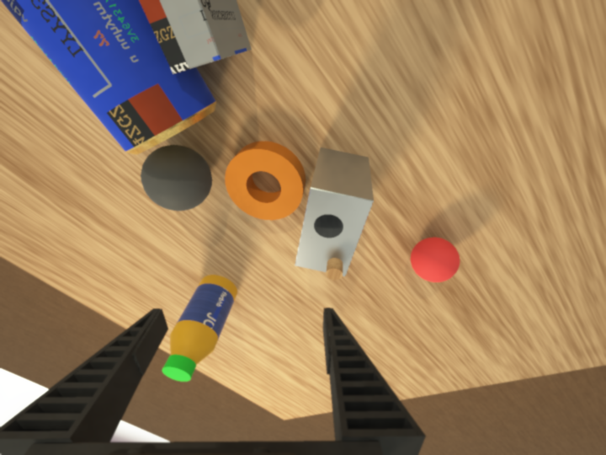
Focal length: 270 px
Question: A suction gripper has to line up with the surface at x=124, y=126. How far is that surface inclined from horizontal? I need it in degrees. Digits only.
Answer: 6

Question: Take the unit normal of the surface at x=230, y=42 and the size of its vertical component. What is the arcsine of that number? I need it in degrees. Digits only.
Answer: 0

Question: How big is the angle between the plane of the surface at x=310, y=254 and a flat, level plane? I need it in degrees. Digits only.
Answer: 0

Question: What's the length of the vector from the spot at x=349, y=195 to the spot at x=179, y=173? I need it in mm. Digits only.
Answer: 134

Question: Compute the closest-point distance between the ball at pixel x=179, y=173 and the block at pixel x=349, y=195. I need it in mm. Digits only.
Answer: 88

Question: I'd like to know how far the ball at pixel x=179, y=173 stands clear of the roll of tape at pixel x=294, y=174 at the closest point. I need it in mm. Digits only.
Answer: 12

